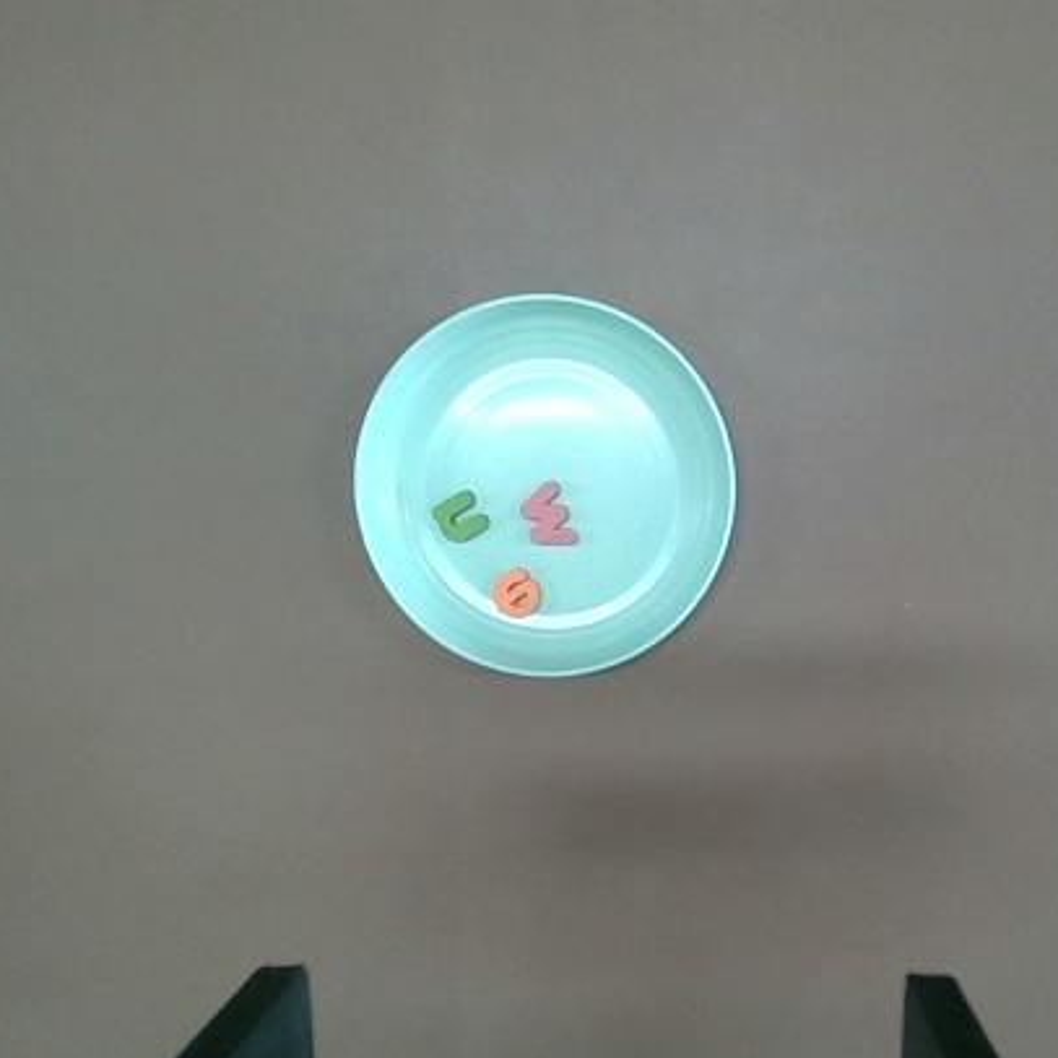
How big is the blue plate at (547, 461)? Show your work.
True size: about 19.8 cm
Edge pixels: (354, 484), (734, 484)
Apparent size = 734 - 354 = 380 px
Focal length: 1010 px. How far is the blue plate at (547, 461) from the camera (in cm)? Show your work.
Distance = focal length * true size / apparent size = 1010 * 19.8 / 380 = 52.6 cm
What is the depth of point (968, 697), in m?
0.569
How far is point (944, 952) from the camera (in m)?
0.591
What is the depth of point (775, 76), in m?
0.517
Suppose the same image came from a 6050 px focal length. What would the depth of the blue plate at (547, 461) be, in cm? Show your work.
Distance = focal length * true size / apparent size = 6050 * 19.8 / 380 = 315.2 cm
